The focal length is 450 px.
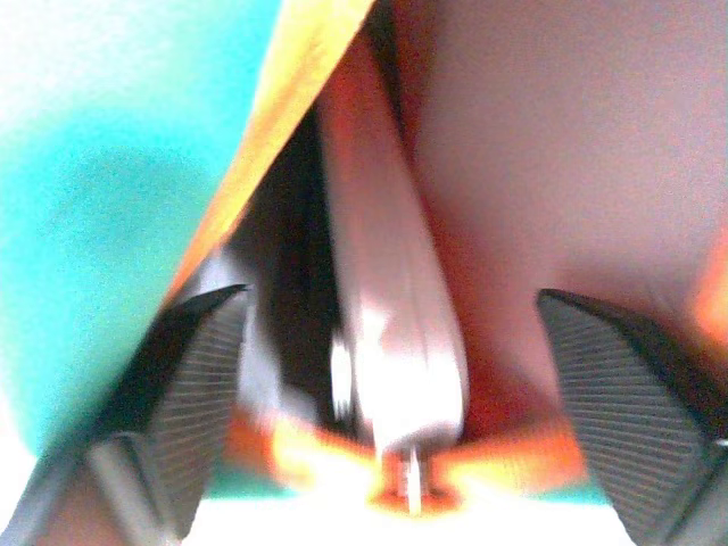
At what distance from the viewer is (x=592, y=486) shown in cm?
8.8

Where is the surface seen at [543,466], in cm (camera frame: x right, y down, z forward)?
(3.7, 4.0, 9.1)

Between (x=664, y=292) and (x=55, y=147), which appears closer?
(x=55, y=147)

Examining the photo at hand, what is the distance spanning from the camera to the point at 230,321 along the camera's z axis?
0.284ft

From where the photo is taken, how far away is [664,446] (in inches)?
2.53

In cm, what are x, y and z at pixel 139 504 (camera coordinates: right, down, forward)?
(-3.1, 3.2, 6.2)

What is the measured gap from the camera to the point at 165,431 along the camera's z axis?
62mm

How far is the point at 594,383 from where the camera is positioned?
0.270ft

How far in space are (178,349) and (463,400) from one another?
0.063 m

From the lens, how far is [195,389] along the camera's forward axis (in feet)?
0.236

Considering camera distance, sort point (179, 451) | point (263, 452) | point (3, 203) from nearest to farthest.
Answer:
point (3, 203) < point (179, 451) < point (263, 452)

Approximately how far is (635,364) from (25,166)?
0.086m

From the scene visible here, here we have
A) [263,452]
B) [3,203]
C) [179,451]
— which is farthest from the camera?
[263,452]

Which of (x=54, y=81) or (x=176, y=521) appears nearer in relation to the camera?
(x=54, y=81)

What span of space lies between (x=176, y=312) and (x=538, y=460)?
0.254 ft

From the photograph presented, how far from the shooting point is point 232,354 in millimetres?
92

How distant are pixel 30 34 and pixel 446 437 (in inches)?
3.89

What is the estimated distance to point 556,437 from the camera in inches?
3.81

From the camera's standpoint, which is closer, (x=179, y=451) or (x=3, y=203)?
(x=3, y=203)

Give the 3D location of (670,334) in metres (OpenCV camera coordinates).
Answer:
(0.054, 0.011, 0.078)

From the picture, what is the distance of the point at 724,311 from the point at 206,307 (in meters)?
0.084

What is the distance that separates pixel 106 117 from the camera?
2.09 inches
